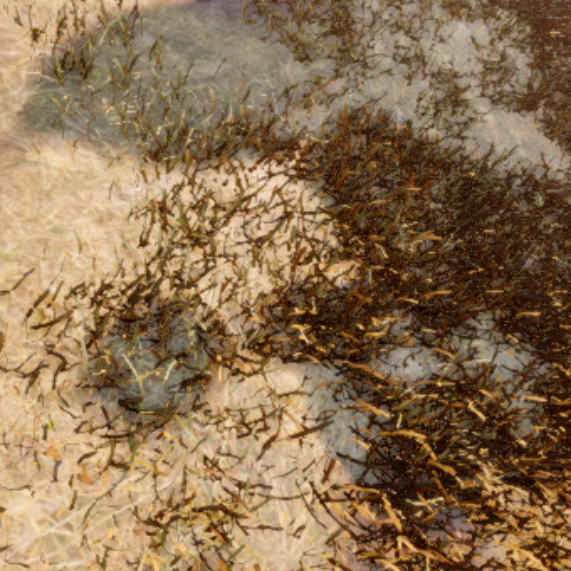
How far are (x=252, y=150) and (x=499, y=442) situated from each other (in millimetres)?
3837

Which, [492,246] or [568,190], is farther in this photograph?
[568,190]

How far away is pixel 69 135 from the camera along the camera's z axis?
4802 mm

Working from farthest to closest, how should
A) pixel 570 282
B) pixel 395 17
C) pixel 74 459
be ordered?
pixel 395 17 > pixel 570 282 > pixel 74 459

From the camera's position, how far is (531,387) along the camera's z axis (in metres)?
6.44

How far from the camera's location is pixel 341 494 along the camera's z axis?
424 cm

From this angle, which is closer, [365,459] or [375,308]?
[365,459]

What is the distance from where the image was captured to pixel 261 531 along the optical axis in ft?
12.5

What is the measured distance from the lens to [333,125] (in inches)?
250

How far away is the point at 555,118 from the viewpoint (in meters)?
9.54

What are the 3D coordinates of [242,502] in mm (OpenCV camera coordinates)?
(-299, 1426, 3582)

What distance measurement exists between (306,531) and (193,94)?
14.1 feet

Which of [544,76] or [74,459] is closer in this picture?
[74,459]

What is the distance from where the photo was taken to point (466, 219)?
6.37 meters

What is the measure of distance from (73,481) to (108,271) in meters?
1.66

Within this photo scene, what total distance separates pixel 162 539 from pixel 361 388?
217cm

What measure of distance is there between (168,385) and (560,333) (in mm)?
5099

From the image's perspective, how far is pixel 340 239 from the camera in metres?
5.34

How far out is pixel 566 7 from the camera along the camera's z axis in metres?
10.6

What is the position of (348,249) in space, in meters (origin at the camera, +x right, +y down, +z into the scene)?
(0.56, -0.35, 5.07)

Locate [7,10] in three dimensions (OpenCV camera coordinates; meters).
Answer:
(-2.90, -2.86, 5.24)

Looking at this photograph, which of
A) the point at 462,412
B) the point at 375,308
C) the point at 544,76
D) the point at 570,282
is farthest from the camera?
the point at 544,76

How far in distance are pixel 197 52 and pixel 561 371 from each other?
5.65m
